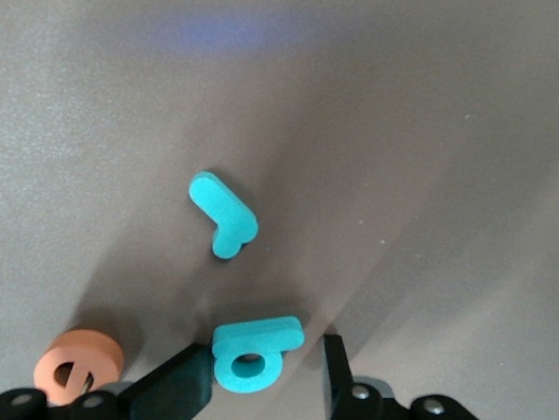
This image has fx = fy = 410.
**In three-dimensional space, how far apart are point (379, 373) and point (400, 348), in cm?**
approximately 1.3 cm

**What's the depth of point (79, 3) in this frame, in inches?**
approximately 4.3 in

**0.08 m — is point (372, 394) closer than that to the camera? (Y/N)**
N

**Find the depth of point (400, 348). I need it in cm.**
approximately 16.0 cm

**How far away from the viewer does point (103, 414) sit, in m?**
approximately 0.102 m

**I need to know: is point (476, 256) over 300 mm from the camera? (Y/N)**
N

